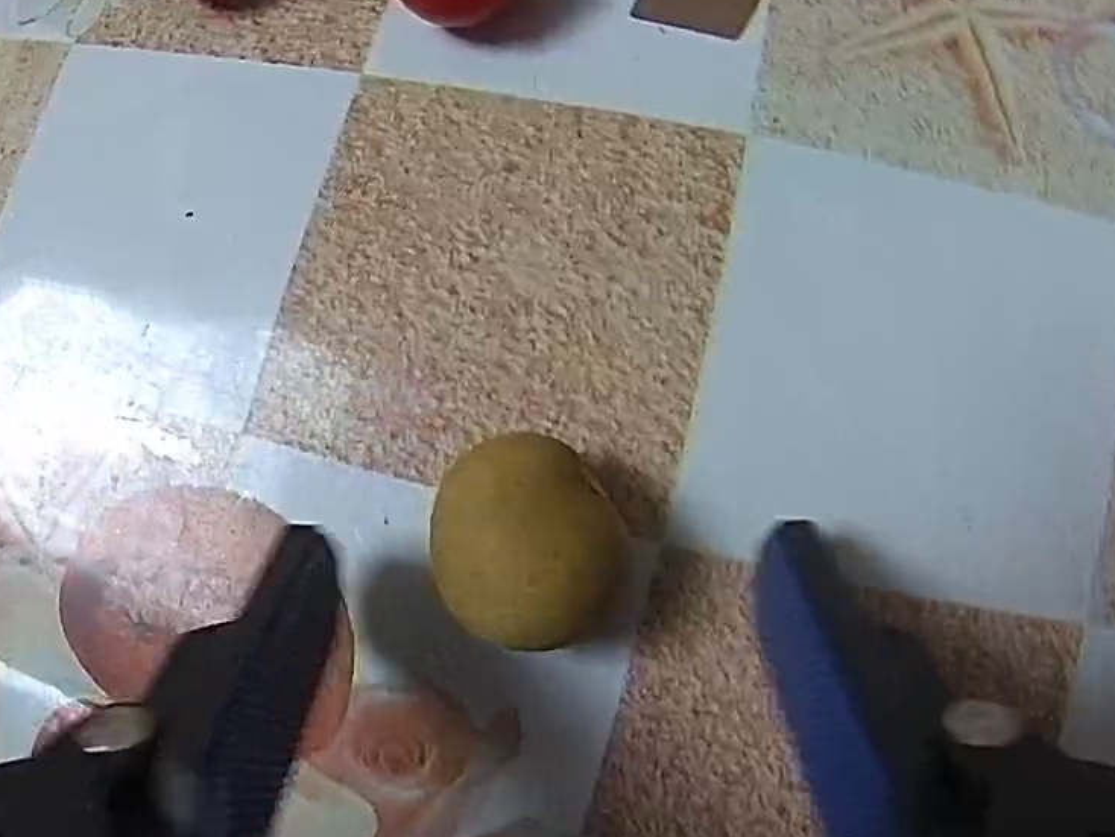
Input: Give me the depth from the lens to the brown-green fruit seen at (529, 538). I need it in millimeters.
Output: 109 mm
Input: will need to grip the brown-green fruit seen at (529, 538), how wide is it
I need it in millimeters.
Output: 24 mm
